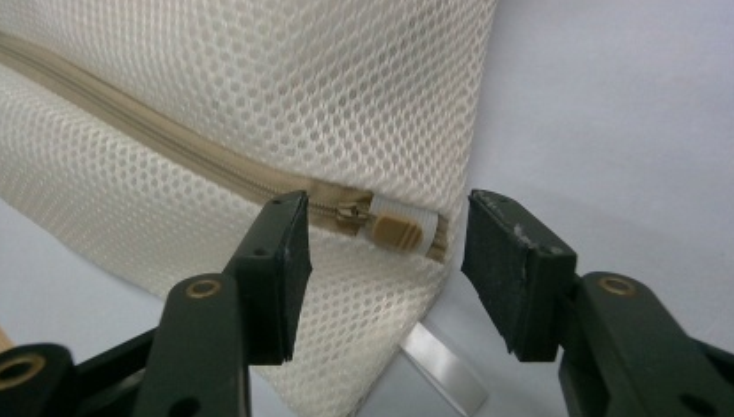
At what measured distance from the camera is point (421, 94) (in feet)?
0.42

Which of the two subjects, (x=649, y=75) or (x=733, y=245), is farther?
(x=649, y=75)

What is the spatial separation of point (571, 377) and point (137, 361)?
76mm

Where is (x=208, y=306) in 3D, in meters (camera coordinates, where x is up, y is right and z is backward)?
(-0.016, -0.027, -0.064)

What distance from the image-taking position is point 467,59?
13.1cm

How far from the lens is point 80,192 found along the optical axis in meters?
0.16

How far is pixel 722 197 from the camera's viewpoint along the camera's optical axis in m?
0.13

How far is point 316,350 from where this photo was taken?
0.12m

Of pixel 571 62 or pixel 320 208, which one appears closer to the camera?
pixel 320 208

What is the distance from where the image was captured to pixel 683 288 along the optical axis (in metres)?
0.12

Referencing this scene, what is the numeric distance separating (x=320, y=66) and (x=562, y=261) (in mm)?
100

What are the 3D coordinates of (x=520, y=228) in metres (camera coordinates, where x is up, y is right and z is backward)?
(-0.004, 0.032, -0.079)

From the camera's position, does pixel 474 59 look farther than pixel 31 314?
No

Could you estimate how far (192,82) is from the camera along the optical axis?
140 millimetres

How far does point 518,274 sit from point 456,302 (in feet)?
0.21

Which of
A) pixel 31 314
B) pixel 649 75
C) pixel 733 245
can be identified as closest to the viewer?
pixel 733 245

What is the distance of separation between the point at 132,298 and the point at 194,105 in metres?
0.10

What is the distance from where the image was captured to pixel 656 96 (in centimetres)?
14.4

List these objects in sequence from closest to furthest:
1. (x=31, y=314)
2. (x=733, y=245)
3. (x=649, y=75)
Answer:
(x=733, y=245), (x=649, y=75), (x=31, y=314)

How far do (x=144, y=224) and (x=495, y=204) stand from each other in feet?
0.46

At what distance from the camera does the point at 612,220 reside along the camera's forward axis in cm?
13.3

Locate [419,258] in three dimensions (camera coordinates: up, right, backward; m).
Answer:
(-0.016, 0.017, -0.122)

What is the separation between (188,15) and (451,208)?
115mm
